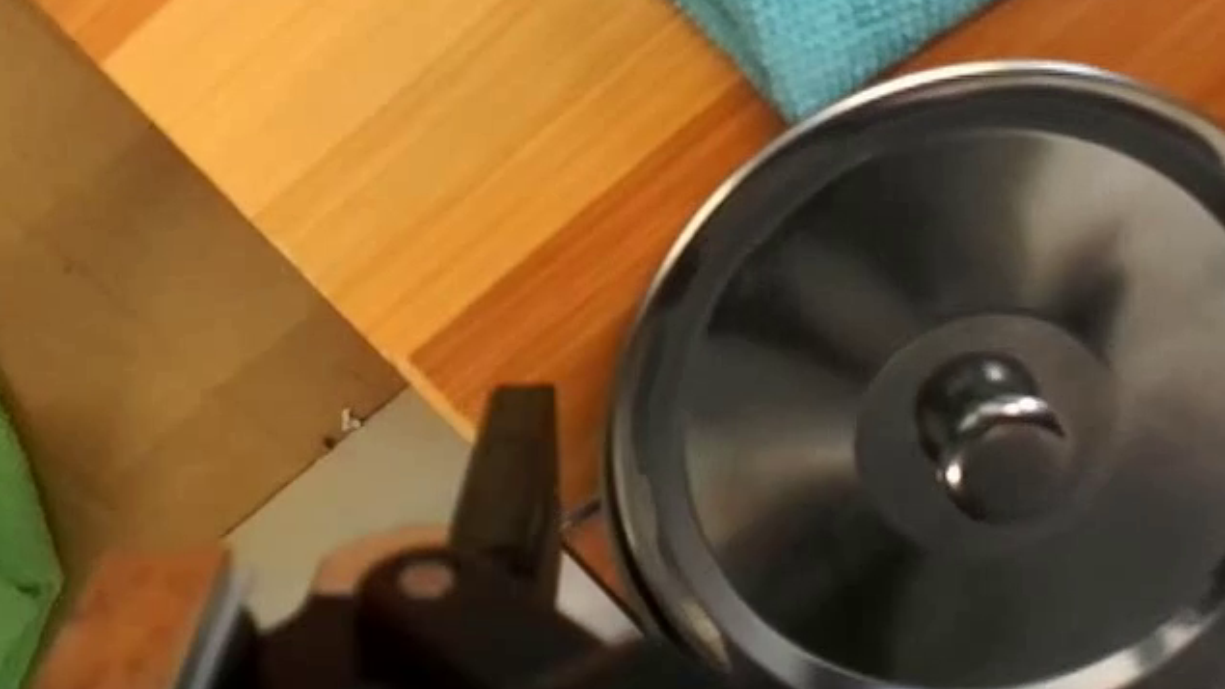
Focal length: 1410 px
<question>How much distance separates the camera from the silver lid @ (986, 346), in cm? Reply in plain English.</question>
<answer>The silver lid @ (986, 346) has a depth from the camera of 20.9 centimeters.</answer>
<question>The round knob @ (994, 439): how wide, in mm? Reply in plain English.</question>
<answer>To fit around the round knob @ (994, 439), the fingers should spread 19 millimeters.</answer>
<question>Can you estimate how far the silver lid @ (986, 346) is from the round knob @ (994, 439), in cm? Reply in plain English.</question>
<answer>The real-world distance between the round knob @ (994, 439) and the silver lid @ (986, 346) is approximately 1.4 centimeters.</answer>
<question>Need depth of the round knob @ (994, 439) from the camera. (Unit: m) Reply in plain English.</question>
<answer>The round knob @ (994, 439) appears at a camera distance of 0.211 meters.</answer>
